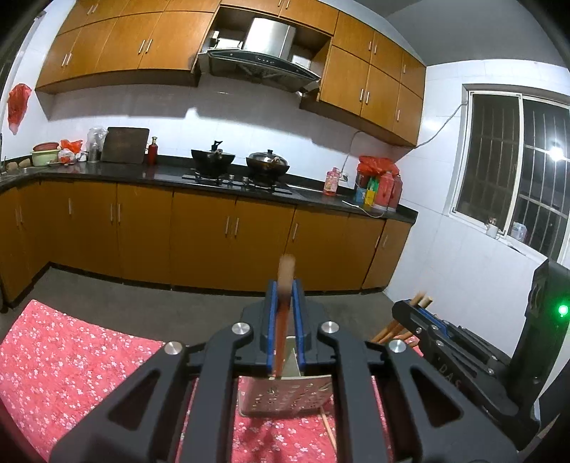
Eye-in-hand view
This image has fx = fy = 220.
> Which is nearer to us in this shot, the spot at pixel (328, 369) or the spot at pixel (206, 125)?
spot at pixel (328, 369)
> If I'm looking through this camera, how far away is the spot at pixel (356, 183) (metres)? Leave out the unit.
2.00
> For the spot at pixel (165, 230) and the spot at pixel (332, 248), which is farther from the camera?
spot at pixel (332, 248)
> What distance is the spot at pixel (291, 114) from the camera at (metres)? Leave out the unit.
1.67
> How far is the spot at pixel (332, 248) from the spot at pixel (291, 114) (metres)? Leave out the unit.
1.16
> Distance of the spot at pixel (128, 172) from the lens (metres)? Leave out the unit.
1.09
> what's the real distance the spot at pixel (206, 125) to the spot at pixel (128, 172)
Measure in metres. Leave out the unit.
0.73
